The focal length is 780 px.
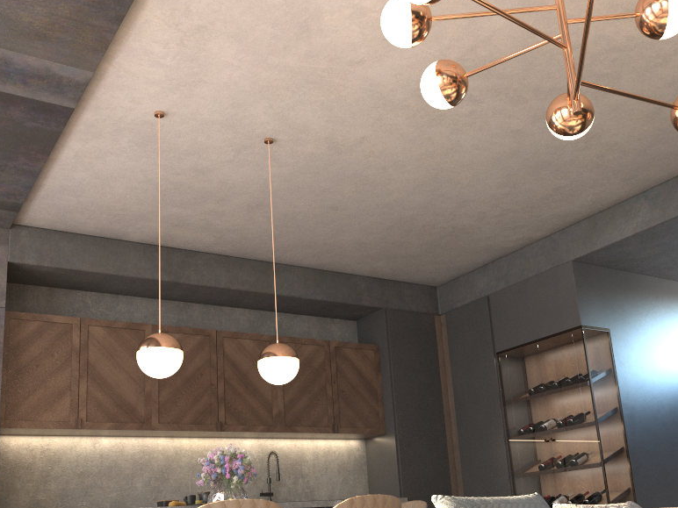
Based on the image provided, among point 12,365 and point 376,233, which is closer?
point 12,365

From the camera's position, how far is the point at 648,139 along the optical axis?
5.20 m

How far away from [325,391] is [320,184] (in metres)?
2.24

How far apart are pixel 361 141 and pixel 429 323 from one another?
10.3 ft

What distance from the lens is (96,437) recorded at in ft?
19.9

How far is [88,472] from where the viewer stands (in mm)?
5948

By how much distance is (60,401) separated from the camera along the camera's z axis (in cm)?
569

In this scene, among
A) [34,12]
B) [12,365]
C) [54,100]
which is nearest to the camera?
[34,12]

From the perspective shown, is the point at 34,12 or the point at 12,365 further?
the point at 12,365

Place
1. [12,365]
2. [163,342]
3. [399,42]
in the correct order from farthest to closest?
[12,365], [163,342], [399,42]

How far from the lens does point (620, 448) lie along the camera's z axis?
239 inches

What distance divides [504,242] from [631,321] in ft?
4.23

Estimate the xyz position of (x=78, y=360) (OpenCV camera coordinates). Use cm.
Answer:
(-198, 81, 586)

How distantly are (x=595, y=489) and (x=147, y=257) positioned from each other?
401 centimetres

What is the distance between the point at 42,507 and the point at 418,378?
3.51m

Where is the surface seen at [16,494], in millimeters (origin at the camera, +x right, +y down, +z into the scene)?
(-2393, 1780, 5621)

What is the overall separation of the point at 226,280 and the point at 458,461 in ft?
9.20

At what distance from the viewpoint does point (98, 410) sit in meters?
5.82

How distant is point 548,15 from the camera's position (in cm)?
392

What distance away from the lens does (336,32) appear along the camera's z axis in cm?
394

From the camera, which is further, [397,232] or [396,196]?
[397,232]

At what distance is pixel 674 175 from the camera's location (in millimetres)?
5771

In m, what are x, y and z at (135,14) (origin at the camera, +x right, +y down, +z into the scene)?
(-0.94, -1.11, 3.72)
